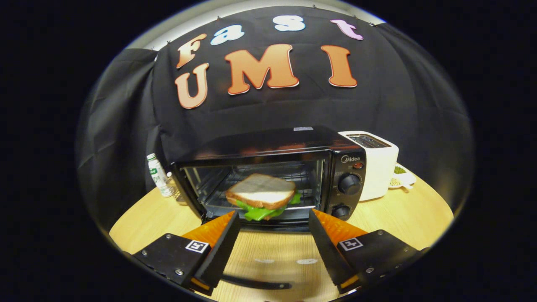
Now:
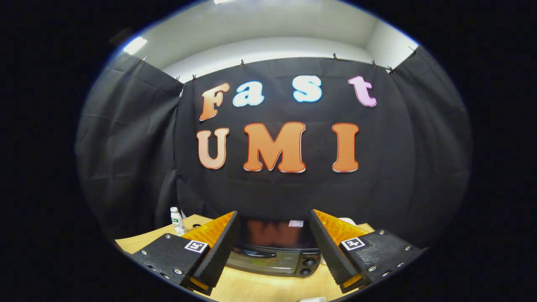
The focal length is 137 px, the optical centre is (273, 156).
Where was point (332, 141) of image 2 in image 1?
[323, 58]
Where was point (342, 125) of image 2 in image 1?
[332, 47]
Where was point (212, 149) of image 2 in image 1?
[192, 87]
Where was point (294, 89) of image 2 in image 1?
[275, 24]
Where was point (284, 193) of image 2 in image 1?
[280, 115]
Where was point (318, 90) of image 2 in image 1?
[300, 23]
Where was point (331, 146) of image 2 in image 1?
[323, 62]
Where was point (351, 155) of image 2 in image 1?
[347, 72]
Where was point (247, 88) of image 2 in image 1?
[225, 31]
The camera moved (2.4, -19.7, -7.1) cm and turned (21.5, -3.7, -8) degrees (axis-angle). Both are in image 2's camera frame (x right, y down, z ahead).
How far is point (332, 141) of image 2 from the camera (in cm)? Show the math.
Same point in image 1: (323, 58)
Lens distortion: too large to triangulate
Depth by eye ≈ 66.7 cm
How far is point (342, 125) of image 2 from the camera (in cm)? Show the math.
Same point in image 1: (332, 47)
Lens distortion: too large to triangulate
Depth by eye ≈ 66.0 cm
